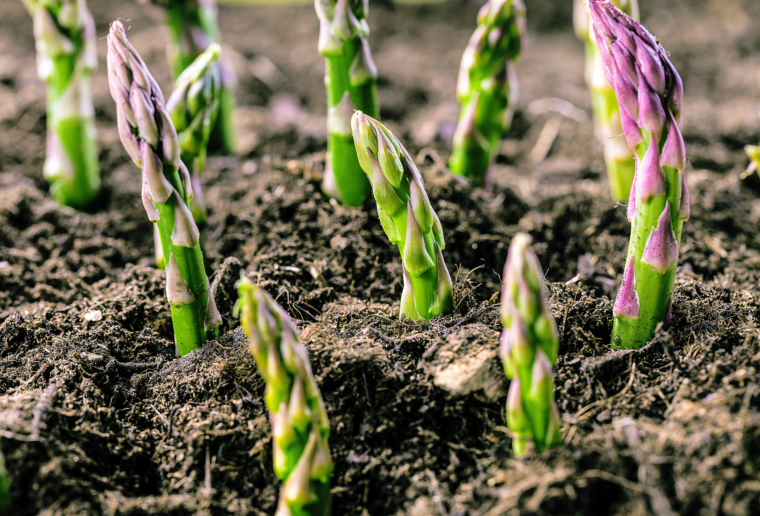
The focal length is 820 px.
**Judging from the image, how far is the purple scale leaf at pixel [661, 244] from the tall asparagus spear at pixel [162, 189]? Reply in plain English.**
roughly 191 mm

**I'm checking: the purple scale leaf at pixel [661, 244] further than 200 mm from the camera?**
Yes.

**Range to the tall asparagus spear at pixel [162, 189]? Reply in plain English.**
I'd estimate 319 mm.

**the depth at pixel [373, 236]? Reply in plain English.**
It's 396 mm away.

